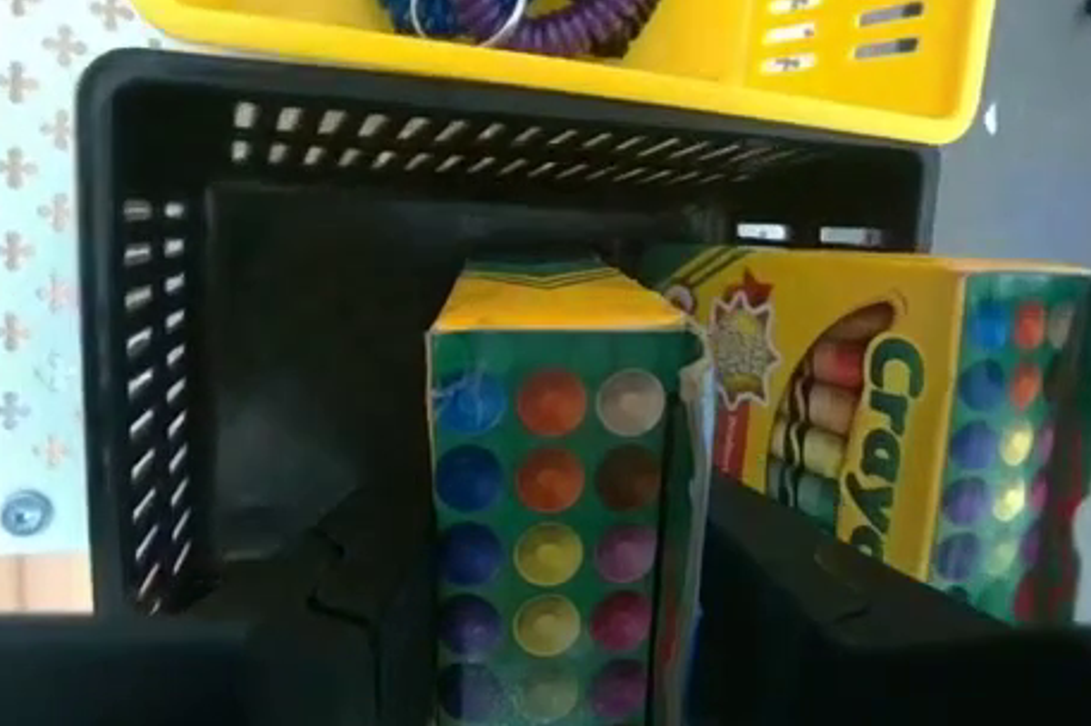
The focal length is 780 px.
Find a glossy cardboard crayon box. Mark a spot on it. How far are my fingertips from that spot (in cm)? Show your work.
Where the fingertips would meet: at (557, 460), depth ~ 10.9 cm
Glossy cardboard crayon box: at (566, 357), depth ~ 7.4 cm
Forward = object depth - fingertip depth = 7.4 - 10.9 = -3.5 cm
Right of the fingertips ~ -0.2 cm
Down from the fingertips ~ -1.6 cm
Distance = sqrt(forward**2 + right**2 + down**2) = sqrt((-3.5)**2 + (-0.2)**2 + (-1.6)**2) = 3.9 cm
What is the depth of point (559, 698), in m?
0.081
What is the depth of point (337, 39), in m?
0.110
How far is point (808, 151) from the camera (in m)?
0.150
